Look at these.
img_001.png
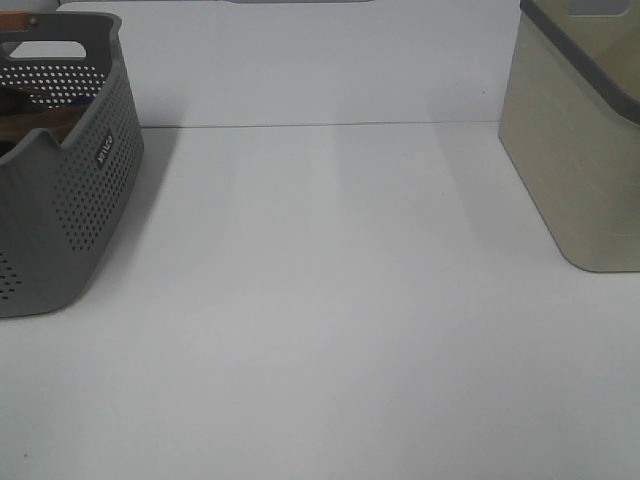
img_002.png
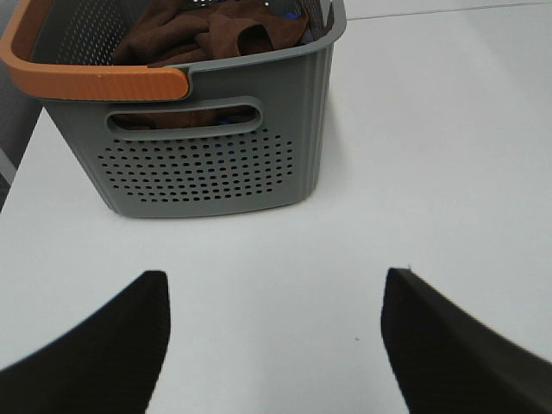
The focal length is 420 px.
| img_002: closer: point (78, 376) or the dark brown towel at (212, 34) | Point (78, 376) |
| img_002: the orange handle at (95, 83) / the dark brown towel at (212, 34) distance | 145 mm |
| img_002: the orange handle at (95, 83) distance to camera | 299 mm |
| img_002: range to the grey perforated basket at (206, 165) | 379 mm |
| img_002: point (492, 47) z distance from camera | 633 mm |
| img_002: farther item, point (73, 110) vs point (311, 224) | Point (311, 224) |
